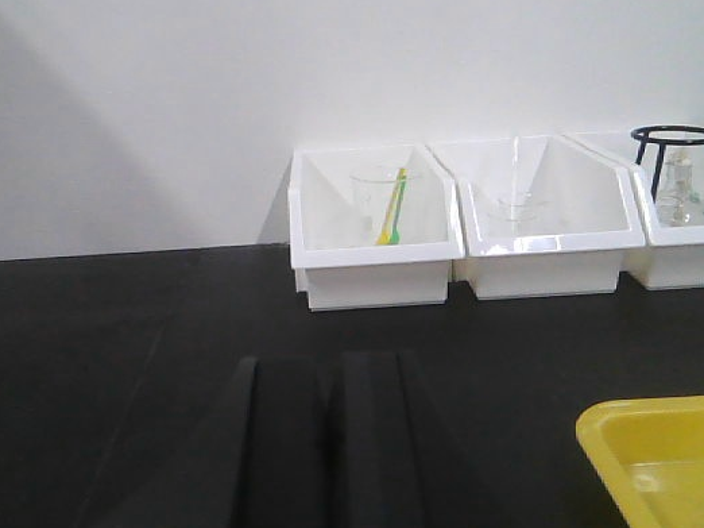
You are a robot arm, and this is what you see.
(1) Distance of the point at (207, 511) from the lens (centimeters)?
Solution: 7.4 cm
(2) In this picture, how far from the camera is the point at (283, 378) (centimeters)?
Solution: 10.7 cm
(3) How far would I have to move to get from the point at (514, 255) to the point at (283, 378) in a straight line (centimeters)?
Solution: 51.3 cm
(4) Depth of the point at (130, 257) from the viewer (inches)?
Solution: 31.2 in
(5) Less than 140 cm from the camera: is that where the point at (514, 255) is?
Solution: Yes
